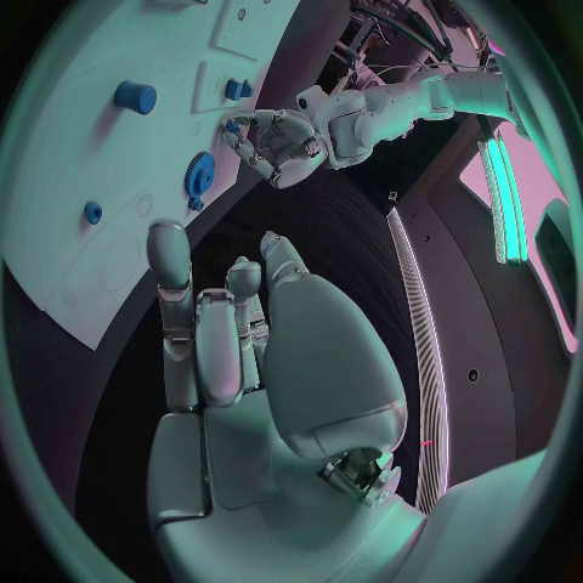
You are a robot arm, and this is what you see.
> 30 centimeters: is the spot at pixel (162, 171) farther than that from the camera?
No
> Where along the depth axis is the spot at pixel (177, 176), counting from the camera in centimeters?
Approx. 16.4 centimeters
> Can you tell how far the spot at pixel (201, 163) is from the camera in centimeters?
Approx. 18.2 centimeters
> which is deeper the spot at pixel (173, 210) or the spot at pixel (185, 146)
The spot at pixel (173, 210)
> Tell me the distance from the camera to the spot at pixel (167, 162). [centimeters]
Approx. 13.6 centimeters
